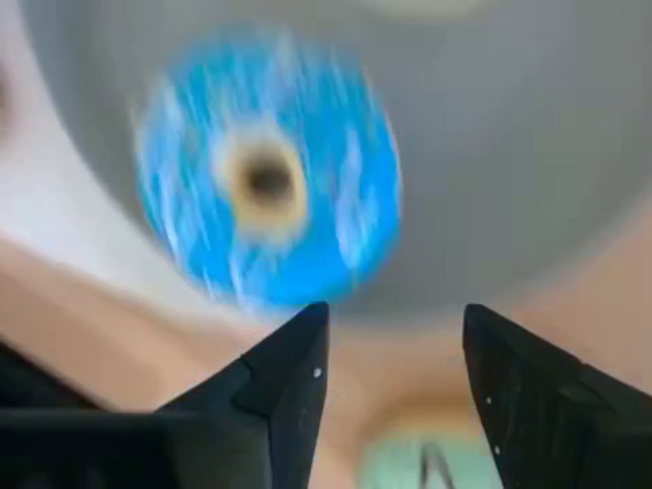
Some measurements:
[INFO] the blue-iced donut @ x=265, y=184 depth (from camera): 0.130 metres
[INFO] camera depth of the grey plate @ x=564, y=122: 0.128 metres
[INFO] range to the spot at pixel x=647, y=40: 0.113 metres
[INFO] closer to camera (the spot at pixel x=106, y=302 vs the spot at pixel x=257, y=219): the spot at pixel x=257, y=219
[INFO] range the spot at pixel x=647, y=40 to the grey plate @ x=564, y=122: 0.029 metres
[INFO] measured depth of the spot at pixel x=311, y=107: 0.120 metres
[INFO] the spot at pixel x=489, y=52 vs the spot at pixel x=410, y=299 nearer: the spot at pixel x=489, y=52
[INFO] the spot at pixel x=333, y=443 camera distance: 0.230 metres
